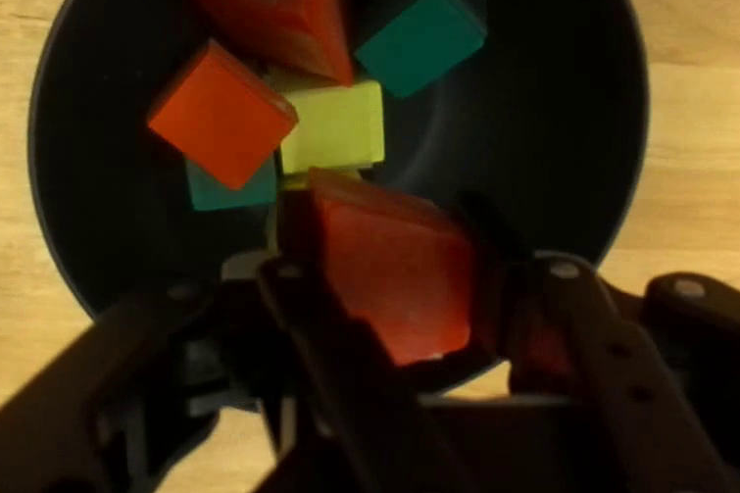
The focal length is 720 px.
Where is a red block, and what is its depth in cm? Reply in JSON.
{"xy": [223, 118], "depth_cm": 19.7}
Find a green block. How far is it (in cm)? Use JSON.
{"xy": [423, 24], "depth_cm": 20.9}
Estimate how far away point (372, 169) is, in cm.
26.4
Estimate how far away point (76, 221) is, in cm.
20.6
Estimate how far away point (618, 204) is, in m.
0.211
